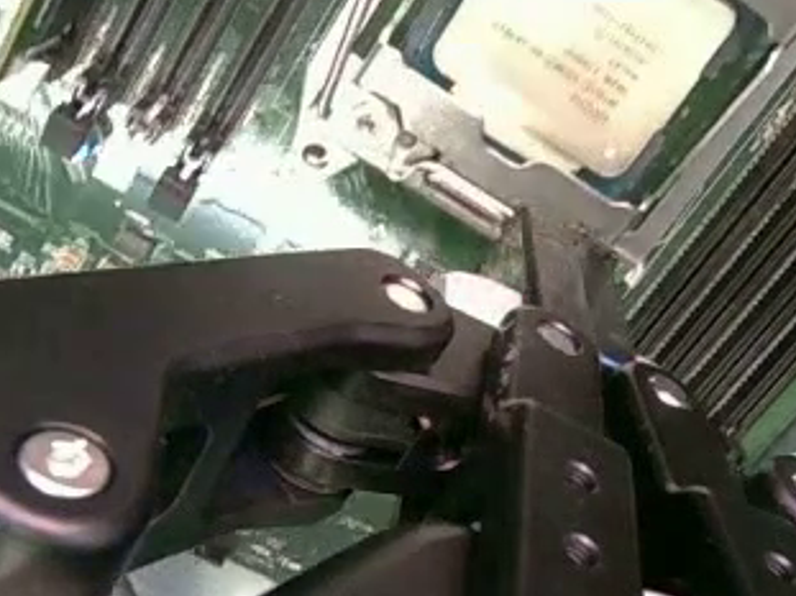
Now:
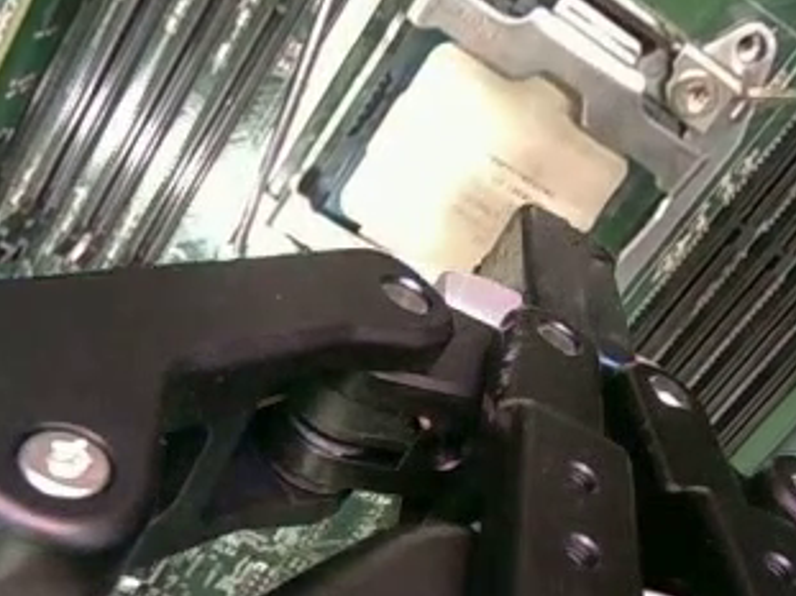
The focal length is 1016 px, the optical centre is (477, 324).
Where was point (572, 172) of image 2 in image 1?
[676, 24]
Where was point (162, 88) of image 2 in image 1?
out of view
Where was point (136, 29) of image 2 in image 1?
out of view
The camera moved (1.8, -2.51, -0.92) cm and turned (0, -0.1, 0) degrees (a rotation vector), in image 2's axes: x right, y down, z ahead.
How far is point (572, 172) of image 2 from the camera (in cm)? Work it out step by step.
Match in image 1: (676, 24)
Lens distortion: small
Without the rotation = (676, 24) rotated by (0, 0.1, 0) degrees = (678, 24)
Shift in y = 24 − 172 = -148 px
Pixels from centre = 24 − 324 = -300 px
Depth = (focal length × move down − pixels from centre × move ahead) / shift = (1016 × (-2.51) − (-300) × (-0.92)) / (-148) = (-2550.16 − 276) / (-148) = -2826.16 / (-148) = 19.1 cm
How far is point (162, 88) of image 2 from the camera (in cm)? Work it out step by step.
Match in image 1: out of view, so can't triangulate
Depth by eye ≈ 18.6 cm
